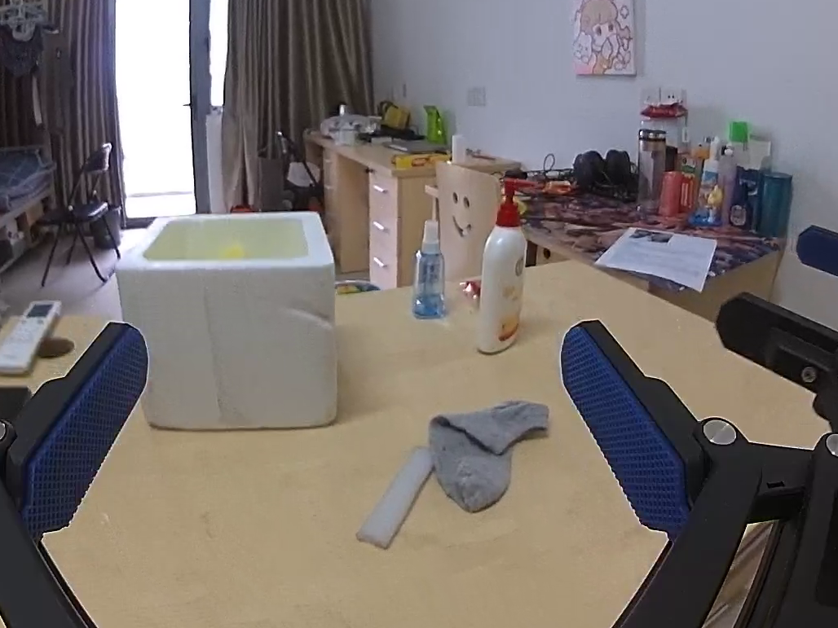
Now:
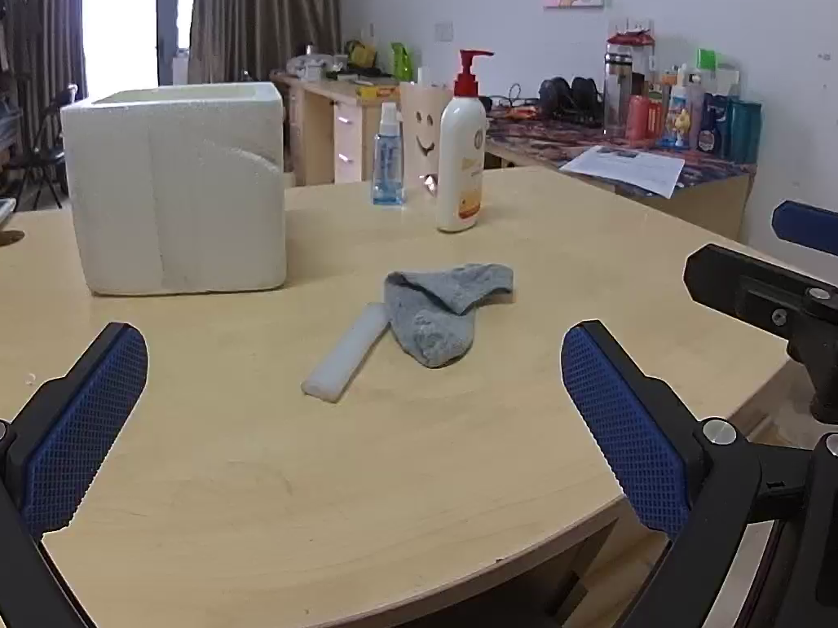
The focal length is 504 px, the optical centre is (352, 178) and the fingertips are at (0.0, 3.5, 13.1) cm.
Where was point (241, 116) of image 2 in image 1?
[294, 280]
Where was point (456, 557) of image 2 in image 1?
out of view
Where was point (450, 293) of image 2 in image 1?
[489, 436]
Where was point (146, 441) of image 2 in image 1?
[221, 585]
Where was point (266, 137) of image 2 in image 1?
[318, 296]
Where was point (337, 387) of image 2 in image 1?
[388, 534]
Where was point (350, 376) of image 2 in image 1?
[399, 522]
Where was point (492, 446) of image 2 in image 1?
[523, 589]
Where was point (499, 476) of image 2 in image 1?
[527, 617]
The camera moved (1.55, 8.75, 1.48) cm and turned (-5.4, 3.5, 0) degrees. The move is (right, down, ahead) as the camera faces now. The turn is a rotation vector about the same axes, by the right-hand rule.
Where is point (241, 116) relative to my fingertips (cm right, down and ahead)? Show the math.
In image 1: (294, 280)
Lens distortion: small
Corrected for the turn = (294, 280) rotated by (5.4, -3.5, 0) degrees = (264, 232)
Shift in y = 232 - 116 = 116 px
Pixels from centre = 232 - 178 = 54 px
Depth = (focal length * move down - pixels from centre * move ahead) / shift = (504 * 8.75 - 54 * 1.48) / 116 = (4410 - 79.92) / 116 = 4330.08 / 116 = 37.3 cm
Right of the camera: about -8.4 cm
Down from the camera: about -4.7 cm
From the fingertips = (right, down, depth) - fingertips = (-8.4, -4.7, 37.3) - (0.0, 3.5, 13.1) = (-8.4, -8.2, 24.2) cm
Between the fingers? no
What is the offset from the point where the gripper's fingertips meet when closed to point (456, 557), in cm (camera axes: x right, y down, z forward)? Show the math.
In image 1: out of view, so can't triangulate
Depth by eye: about 16.5 cm
Right of the camera: about 4.4 cm
Down from the camera: about 16.0 cm
From the fingertips = (right, down, depth) - fingertips = (4.4, 16.0, 16.5) - (0.0, 3.5, 13.1) = (4.4, 12.5, 3.4) cm
Between the fingers? no
